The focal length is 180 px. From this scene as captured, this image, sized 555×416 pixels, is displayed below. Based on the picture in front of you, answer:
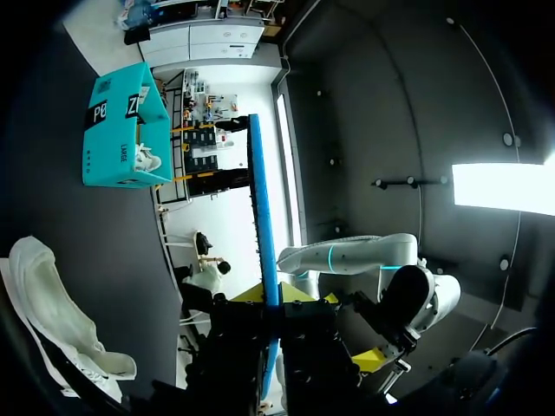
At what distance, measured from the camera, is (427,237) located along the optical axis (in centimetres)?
166.5

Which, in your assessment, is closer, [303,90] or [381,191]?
[381,191]

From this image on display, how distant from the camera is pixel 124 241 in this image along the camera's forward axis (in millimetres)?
422

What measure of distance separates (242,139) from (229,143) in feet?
0.846

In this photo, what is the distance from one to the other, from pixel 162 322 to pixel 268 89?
412.5cm

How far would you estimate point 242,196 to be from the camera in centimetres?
324.6

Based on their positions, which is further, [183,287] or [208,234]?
[208,234]

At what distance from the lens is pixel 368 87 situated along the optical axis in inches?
77.98

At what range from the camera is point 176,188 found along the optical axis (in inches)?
111.71

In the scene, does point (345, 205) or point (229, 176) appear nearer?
point (229, 176)

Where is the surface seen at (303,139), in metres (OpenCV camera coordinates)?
(0.515, -1.373, 3.194)

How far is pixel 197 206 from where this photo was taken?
2.966 metres

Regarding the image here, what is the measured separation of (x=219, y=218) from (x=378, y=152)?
2784 mm

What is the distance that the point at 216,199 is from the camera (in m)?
3.075

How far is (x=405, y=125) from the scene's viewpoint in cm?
165.5

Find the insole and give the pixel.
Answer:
[261, 199]

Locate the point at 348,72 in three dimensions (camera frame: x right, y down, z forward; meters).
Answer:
(1.207, -2.331, 2.195)

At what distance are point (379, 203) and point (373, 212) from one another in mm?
202
